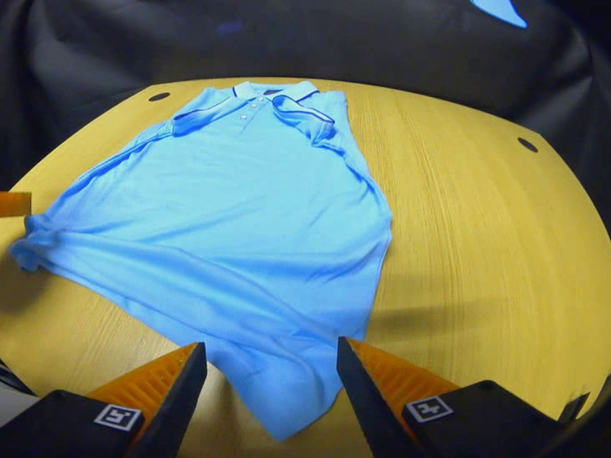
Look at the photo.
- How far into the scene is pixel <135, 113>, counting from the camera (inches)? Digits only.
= 17.4
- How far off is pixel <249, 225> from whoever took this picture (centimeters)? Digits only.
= 23.2
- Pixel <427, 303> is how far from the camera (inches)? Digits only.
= 7.3
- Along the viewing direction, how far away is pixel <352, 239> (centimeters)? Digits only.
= 22.0
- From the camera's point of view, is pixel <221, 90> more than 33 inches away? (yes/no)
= no
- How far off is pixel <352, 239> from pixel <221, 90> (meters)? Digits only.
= 0.456
